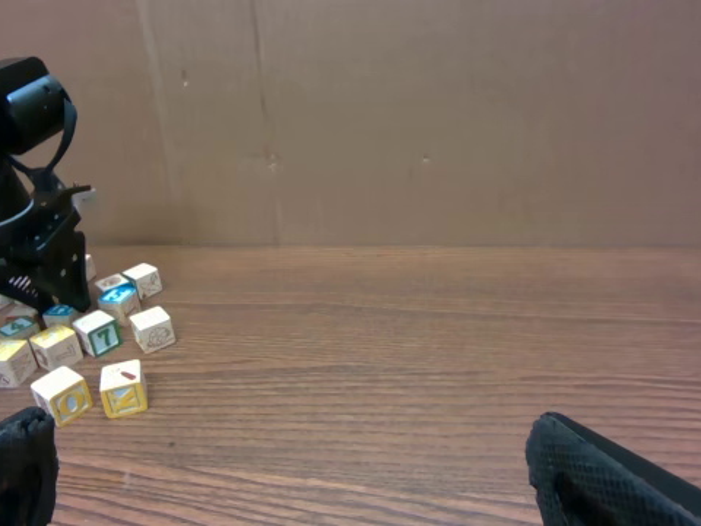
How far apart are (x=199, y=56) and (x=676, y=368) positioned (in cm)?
57.2

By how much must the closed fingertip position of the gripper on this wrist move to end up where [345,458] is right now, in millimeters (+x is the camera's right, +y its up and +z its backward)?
(6, -97, -225)

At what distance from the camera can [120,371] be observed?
0.359 metres

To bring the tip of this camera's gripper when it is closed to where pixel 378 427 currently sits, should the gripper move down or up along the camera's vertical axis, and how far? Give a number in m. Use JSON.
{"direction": "down", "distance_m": 0.083}

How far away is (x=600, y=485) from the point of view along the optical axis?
0.258 feet

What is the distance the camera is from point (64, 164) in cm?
64.1

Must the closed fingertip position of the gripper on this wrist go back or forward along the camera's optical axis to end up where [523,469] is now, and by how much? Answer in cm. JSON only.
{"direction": "forward", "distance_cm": 21.6}

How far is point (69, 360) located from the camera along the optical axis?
0.411m

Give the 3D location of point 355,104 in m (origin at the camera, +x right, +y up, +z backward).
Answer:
(0.005, 0.188, -0.564)

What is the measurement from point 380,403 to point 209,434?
130mm

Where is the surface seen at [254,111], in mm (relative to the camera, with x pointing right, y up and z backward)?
(-119, 188, -578)

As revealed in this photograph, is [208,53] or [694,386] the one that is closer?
[694,386]

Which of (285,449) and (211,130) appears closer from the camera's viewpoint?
(285,449)

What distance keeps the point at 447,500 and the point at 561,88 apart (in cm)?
44.6

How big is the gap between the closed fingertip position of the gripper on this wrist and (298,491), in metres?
0.231

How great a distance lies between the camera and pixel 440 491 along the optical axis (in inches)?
11.68

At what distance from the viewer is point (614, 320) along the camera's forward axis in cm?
46.0

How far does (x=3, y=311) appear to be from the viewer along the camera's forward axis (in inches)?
19.90

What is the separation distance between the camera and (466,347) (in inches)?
16.91

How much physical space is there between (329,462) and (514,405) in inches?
5.71

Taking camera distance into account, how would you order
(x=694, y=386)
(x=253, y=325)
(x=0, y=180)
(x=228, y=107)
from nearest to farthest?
(x=0, y=180) < (x=694, y=386) < (x=253, y=325) < (x=228, y=107)

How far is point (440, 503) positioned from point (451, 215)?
1.267ft

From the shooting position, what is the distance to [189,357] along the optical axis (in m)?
0.424

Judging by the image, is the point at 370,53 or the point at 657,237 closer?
the point at 370,53

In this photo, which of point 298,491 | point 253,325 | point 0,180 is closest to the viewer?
point 298,491

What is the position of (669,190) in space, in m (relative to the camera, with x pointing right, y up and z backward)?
(0.359, 0.082, -0.571)

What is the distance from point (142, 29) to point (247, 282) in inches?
13.10
